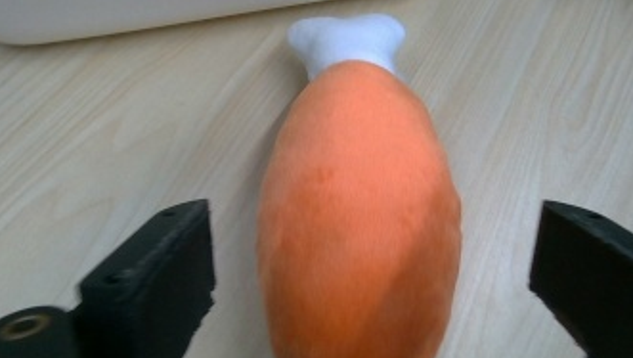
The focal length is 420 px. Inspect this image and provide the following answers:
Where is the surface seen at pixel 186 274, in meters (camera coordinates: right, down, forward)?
(-0.025, 0.019, 0.081)

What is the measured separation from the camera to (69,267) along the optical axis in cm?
16.5

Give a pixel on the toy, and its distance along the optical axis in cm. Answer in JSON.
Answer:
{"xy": [358, 236], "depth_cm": 12.2}

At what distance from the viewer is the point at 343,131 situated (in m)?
0.14

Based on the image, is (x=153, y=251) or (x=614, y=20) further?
(x=614, y=20)

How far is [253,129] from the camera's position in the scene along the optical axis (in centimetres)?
19.3

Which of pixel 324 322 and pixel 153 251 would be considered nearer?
pixel 153 251

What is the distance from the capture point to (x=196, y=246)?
86 millimetres

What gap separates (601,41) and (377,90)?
0.17 meters

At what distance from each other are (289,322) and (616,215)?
168 millimetres

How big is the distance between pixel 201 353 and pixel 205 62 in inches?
5.18

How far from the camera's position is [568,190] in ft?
0.63

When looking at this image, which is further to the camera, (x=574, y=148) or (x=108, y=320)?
(x=574, y=148)

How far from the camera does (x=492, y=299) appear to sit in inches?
6.73

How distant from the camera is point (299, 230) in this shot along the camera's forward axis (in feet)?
0.42

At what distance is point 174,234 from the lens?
8.0 cm

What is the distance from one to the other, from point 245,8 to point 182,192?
0.09 metres

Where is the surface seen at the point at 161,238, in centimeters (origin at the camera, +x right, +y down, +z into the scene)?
(-2.8, 1.1, 7.8)
